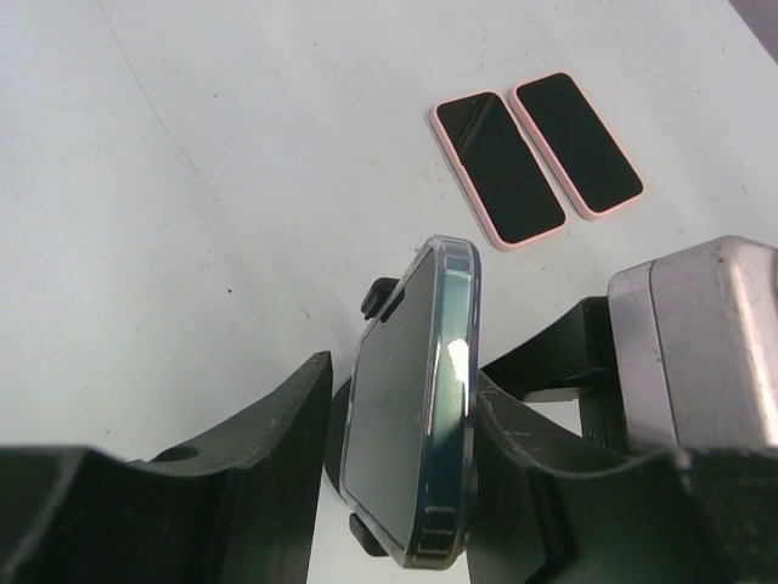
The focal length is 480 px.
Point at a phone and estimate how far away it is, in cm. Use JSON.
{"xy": [514, 201], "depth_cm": 41.3}
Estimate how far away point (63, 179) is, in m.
0.35
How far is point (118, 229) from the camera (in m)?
0.35
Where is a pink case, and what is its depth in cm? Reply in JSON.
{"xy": [479, 209], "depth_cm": 40.7}
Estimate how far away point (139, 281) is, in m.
0.34
